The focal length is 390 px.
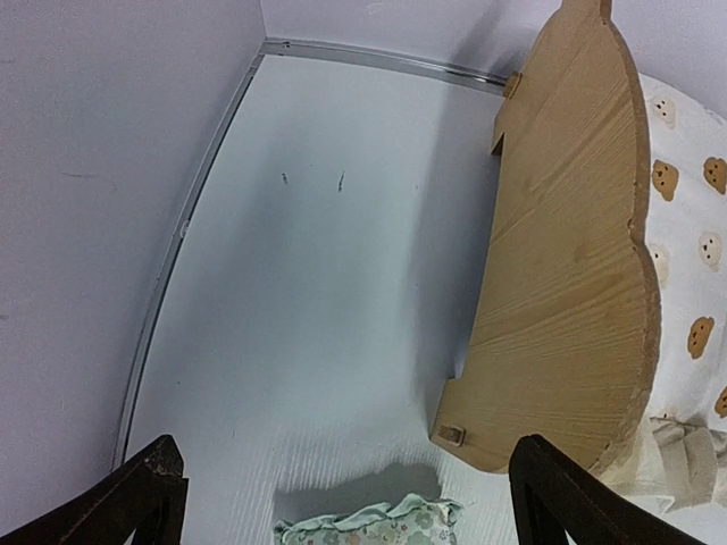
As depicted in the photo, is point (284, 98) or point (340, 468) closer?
point (340, 468)

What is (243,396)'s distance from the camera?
34.6cm

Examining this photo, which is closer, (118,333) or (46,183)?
(46,183)

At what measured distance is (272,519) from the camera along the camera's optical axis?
1.011ft

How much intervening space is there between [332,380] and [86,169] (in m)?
0.28

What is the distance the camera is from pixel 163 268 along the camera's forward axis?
38.7cm

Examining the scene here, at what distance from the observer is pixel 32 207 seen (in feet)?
0.66

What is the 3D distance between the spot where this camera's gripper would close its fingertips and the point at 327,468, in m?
0.27

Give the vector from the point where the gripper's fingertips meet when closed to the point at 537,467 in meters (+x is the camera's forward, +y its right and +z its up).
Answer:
(-0.011, 0.048, 0.002)

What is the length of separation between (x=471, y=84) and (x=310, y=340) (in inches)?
15.50

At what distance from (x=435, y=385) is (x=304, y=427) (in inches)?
5.10

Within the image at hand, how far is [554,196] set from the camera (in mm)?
216

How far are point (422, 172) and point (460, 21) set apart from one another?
8.72 inches

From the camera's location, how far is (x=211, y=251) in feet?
1.28

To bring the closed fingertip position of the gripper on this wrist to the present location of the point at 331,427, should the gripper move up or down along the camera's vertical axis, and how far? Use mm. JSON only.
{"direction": "down", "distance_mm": 97}

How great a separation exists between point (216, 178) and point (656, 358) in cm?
43.1

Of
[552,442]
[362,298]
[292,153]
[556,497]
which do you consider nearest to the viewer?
[556,497]

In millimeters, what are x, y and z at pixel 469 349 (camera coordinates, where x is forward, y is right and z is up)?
(311, 99, -70)

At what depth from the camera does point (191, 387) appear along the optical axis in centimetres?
34.7

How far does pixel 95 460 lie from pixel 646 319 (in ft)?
1.50

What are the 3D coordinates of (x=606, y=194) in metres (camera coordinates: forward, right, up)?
(0.155, 0.120, 0.034)

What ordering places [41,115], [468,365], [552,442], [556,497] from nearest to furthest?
[556,497]
[552,442]
[41,115]
[468,365]

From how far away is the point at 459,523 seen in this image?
30.7cm

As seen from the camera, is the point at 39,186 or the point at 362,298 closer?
the point at 39,186

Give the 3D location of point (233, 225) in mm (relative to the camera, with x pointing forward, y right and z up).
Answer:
(400, -128, 44)

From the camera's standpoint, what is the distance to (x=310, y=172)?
0.42 metres

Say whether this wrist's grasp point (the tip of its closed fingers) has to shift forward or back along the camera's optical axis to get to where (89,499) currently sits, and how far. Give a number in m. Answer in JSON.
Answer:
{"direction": "back", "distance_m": 0.036}
